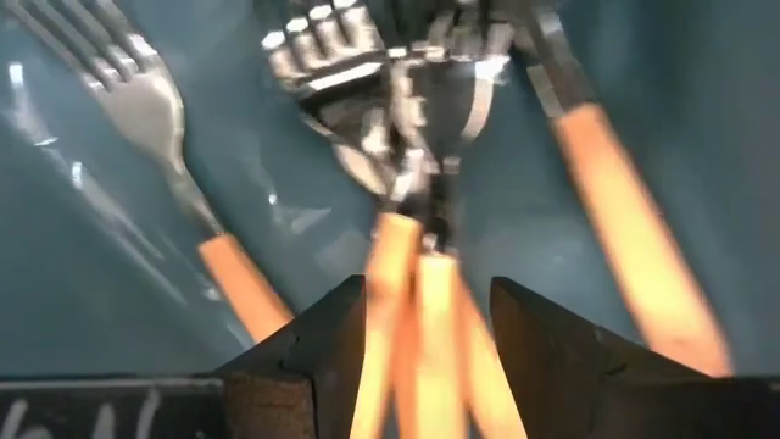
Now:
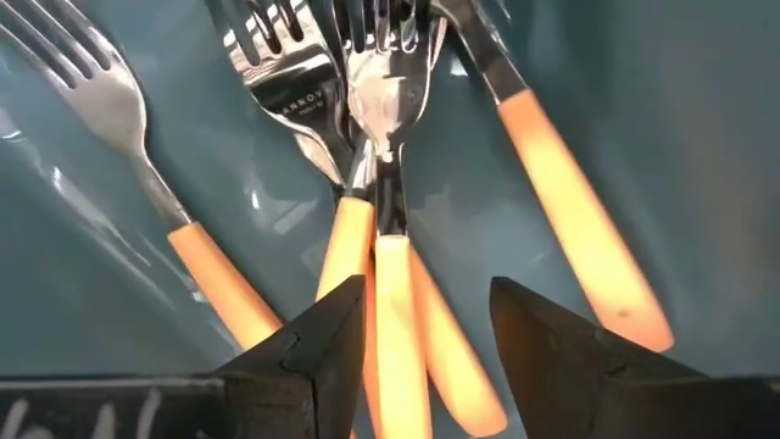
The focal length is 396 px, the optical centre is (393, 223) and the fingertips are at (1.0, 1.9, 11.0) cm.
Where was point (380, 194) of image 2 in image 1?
[427, 211]
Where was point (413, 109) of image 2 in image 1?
[467, 121]
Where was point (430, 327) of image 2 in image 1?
[472, 357]
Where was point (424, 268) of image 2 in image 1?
[469, 293]
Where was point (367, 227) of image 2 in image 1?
[410, 245]
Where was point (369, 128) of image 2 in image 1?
[418, 140]
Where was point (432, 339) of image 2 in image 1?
[473, 370]
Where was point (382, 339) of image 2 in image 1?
[426, 367]
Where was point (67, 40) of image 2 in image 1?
[106, 42]
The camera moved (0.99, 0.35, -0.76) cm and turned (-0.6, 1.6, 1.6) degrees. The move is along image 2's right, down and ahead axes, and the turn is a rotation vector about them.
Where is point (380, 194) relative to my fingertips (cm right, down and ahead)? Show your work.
Match in image 1: (427, 211)
Lens distortion: small
Without the rotation = (427, 211) rotated by (0.6, -1.6, -1.6) degrees = (415, 206)
Shift in x = 415 - 380 = 35 px
Pixels from centre = 415 - 393 = 22 px
Depth = (focal length * move right - pixels from centre * move ahead) / shift = (396 * 0.99 - 22 * (-0.76)) / 35 = (392.04 - (-16.72)) / 35 = 408.76 / 35 = 11.7 cm
Right of the camera = (x - centre x) * depth / focal length = (380 - 393) * 11.7 / 396 = -0.4 cm
Down from the camera = (y - centre y) * depth / focal length = (194 - 223) * 11.7 / 396 = -0.9 cm
From the fingertips = (right, down, depth) - fingertips = (-0.4, -0.9, 11.7) - (1.0, 1.9, 11.0) = (-1.4, -2.8, 0.7) cm
Between the fingers? no
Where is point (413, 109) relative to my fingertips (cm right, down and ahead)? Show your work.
Match in image 1: (467, 121)
Lens distortion: small
Without the rotation = (467, 121) rotated by (0.6, -1.6, -1.6) degrees = (453, 115)
Shift in x = 453 - 413 = 40 px
Pixels from centre = 453 - 393 = 60 px
Depth = (focal length * move right - pixels from centre * move ahead) / shift = (396 * 0.99 - 60 * (-0.76)) / 40 = (392.04 - (-45.6)) / 40 = 437.64 / 40 = 10.9 cm
Right of the camera = (x - centre x) * depth / focal length = (413 - 393) * 10.9 / 396 = 0.6 cm
Down from the camera = (y - centre y) * depth / focal length = (109 - 223) * 10.9 / 396 = -3.1 cm
From the fingertips = (right, down, depth) - fingertips = (0.6, -3.1, 10.9) - (1.0, 1.9, 11.0) = (-0.4, -5.0, -0.1) cm
Between the fingers? no
